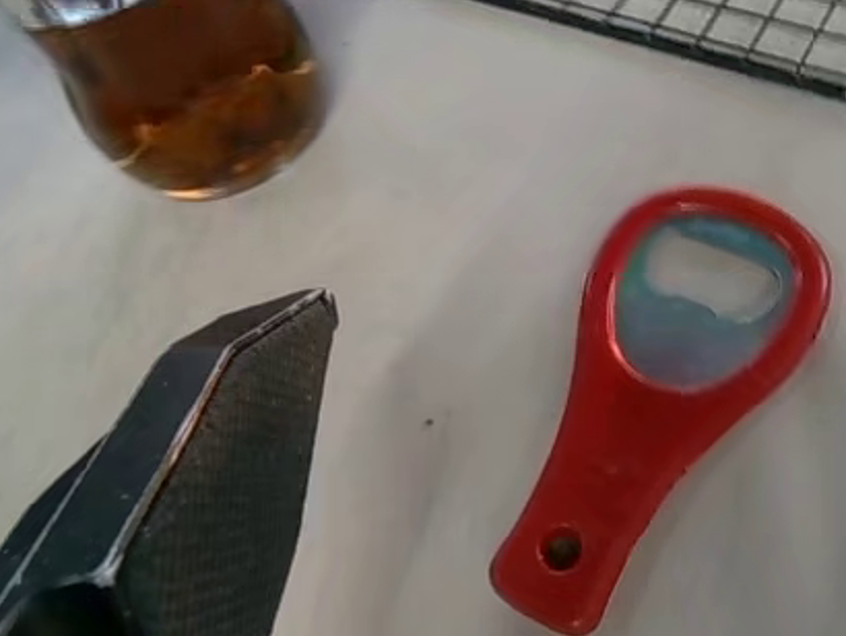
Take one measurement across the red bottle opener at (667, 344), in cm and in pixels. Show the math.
Physical size ≈ 8.5 cm
Edge pixels: (491, 574), (773, 208)
Apparent size = √((773 - 491)² + (574 - 208)²) = 462 px
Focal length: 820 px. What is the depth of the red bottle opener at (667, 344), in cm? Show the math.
Depth = focal length · physical size / apparent size = 820 · 8.5 / 462 = 15.1 cm
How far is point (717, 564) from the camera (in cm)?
12.9
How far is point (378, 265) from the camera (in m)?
0.176
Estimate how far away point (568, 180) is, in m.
0.179
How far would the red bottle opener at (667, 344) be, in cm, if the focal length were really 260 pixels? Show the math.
Depth = focal length · physical size / apparent size = 260 · 8.5 / 462 = 4.8 cm
